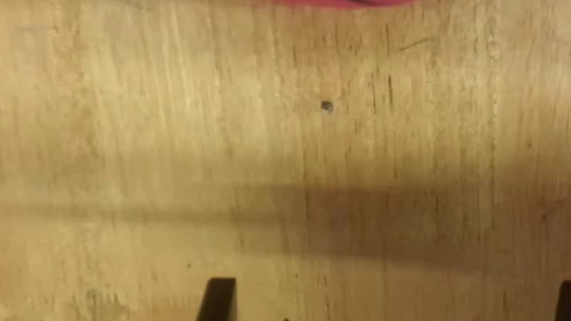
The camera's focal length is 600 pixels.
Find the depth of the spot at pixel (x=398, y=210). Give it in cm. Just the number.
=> 23.3
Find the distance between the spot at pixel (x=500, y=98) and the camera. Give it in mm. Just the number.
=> 222
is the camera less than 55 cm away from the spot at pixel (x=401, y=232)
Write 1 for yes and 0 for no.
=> 1
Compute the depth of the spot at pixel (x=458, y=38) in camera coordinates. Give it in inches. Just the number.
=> 8.6
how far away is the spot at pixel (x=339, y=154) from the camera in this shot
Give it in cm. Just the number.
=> 23.2
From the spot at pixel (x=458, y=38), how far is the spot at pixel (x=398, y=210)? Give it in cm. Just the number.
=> 6.7
